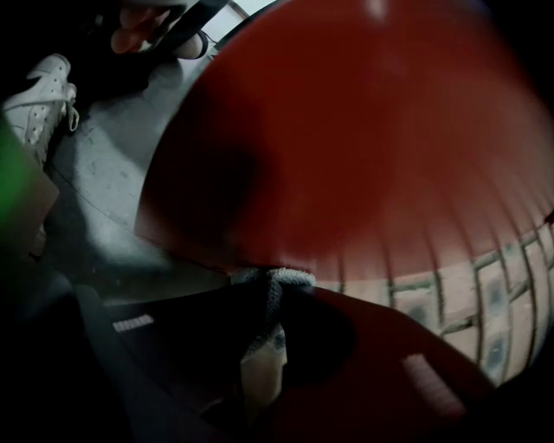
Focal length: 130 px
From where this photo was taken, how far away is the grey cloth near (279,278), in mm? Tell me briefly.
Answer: The grey cloth near (279,278) has a depth from the camera of 95 mm.
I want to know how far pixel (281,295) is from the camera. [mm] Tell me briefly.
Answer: The distance between the lens and pixel (281,295) is 95 mm.
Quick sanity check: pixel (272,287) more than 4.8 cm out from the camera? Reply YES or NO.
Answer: YES.
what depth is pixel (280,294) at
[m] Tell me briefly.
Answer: Looking through the camera, pixel (280,294) is about 0.095 m away.
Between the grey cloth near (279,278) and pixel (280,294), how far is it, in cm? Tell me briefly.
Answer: The 3D distance between pixel (280,294) and the grey cloth near (279,278) comes to 1.4 cm.
